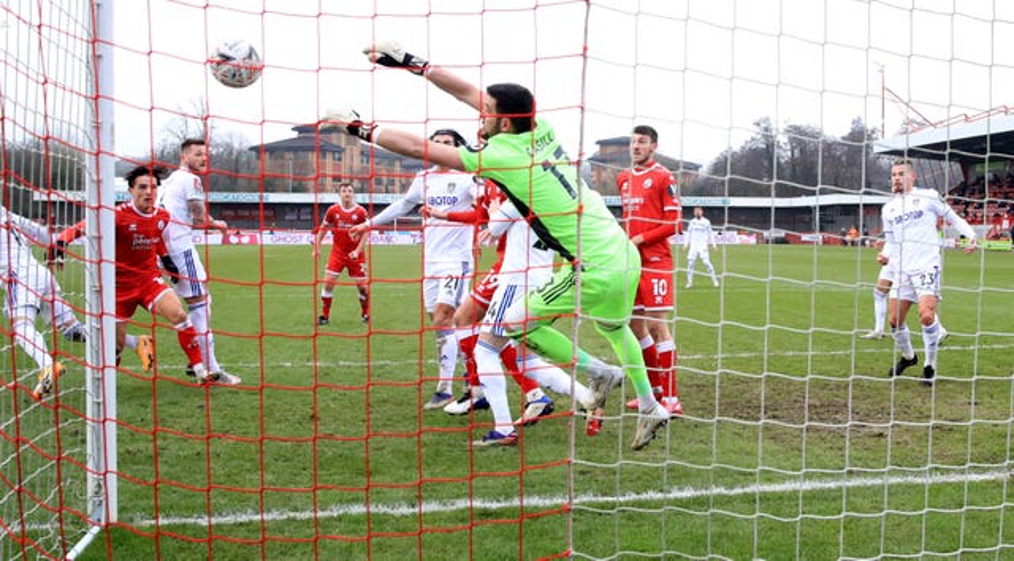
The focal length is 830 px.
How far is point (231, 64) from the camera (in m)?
4.484
